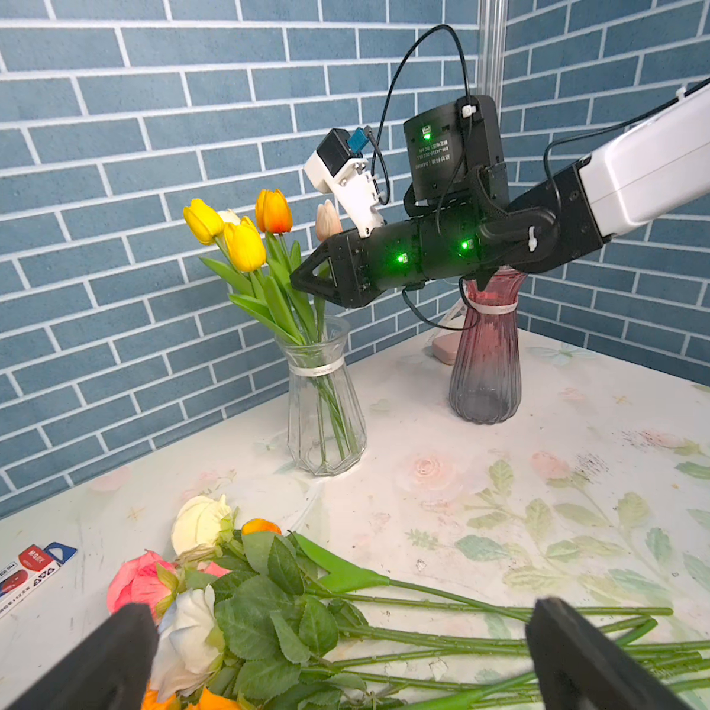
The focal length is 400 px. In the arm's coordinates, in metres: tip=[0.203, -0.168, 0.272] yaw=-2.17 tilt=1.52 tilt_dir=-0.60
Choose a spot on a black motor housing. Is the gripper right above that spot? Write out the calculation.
Black motor housing: pixel (451, 150)
Where the gripper would land: below the image
Gap right in the image ≈ 0.096 m
Gap up in the image ≈ 0.298 m
Image right, in the arm's axes = (cos(yaw), sin(yaw)) = (cos(-2.17), sin(-2.17)) = (-0.564, -0.826)
Image up, in the arm's axes = (-sin(yaw), cos(yaw)) = (0.826, -0.564)
Move = gap right × image right + gap up × image up = 0.096 × (-0.564, -0.826) + 0.298 × (0.826, -0.564) = (0.192, -0.247) m
New position = tip + move = (0.203, -0.168) + (0.192, -0.247) = (0.395, -0.415) m
Length of the move = √(0.192² + (-0.247)²) = 0.313 m
Lined up (within 0.02 m)? 0.313 ≥ 0.02, so no
